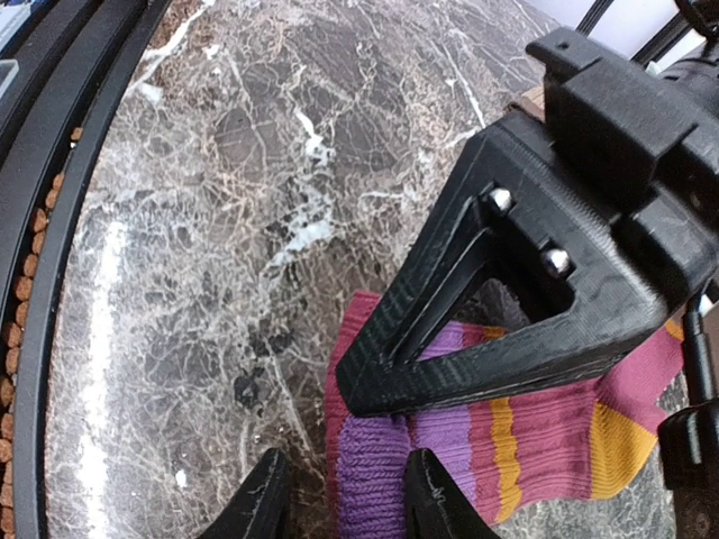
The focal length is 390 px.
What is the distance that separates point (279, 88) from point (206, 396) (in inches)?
5.27

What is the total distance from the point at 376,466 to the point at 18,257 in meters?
0.129

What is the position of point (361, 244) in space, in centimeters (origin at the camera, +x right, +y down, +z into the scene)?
(0.4, -1.0, 14.2)

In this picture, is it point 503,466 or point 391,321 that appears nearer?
point 391,321

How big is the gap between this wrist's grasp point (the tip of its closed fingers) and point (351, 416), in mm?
14

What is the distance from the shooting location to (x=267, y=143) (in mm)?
145

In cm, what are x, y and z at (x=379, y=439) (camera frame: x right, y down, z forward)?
(0.8, 4.5, 9.6)

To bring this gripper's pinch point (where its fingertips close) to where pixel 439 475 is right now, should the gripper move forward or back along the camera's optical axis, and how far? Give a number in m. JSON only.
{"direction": "back", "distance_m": 0.017}

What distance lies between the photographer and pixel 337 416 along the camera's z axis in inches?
4.26

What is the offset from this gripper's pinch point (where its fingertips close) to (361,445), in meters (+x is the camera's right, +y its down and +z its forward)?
(0.003, -0.006, 0.000)

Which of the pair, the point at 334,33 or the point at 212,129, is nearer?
the point at 212,129

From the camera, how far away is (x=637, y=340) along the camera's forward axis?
64 mm

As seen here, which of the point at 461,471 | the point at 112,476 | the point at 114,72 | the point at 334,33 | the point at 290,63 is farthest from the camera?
the point at 334,33

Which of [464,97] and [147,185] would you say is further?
[464,97]

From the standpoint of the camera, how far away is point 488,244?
10.7 cm

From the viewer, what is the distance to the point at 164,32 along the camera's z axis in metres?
0.152

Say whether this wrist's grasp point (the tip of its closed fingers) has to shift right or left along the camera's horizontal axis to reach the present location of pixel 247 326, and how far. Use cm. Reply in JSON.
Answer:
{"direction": "left", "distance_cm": 3.1}

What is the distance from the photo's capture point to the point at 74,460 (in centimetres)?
7.9

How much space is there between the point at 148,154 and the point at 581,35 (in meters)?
0.142

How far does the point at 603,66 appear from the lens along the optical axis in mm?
62

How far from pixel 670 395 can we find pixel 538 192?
0.226 metres

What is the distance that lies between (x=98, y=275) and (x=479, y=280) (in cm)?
12.2

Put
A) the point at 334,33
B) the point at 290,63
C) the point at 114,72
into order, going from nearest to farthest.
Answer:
the point at 114,72, the point at 290,63, the point at 334,33

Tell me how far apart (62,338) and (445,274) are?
0.112 meters

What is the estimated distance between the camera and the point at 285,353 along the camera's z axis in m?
0.116

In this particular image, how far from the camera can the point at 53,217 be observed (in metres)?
0.102

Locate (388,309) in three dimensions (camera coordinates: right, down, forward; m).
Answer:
(0.010, 0.010, 0.097)
